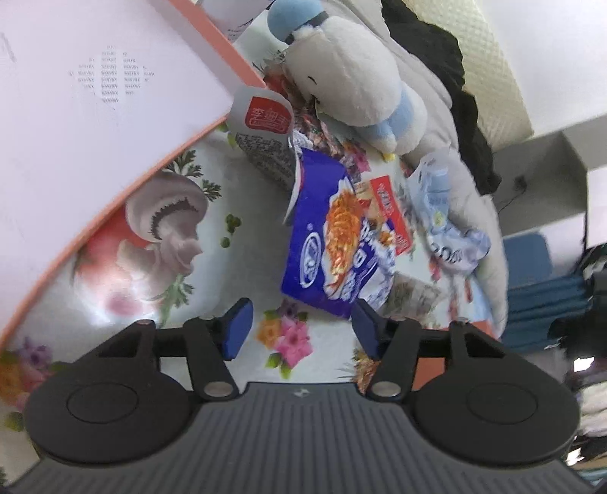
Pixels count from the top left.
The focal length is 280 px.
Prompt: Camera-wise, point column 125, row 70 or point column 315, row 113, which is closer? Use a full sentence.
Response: Checking point column 125, row 70 against point column 315, row 113, the one with less depth is point column 125, row 70.

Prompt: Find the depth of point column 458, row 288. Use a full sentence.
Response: The distance between the lens and point column 458, row 288 is 58.6 centimeters.

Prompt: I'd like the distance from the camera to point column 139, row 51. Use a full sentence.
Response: The distance from the camera to point column 139, row 51 is 16.0 centimeters.

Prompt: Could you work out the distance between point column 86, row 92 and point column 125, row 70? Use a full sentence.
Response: Point column 86, row 92 and point column 125, row 70 are 3.8 centimeters apart.

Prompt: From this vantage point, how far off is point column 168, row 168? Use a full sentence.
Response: Looking through the camera, point column 168, row 168 is about 17.2 centimeters away.

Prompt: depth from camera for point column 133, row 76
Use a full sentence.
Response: Seen from the camera, point column 133, row 76 lies at a depth of 15.5 centimeters.

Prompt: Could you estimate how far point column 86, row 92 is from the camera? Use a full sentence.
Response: The picture puts point column 86, row 92 at a depth of 12.7 centimeters.

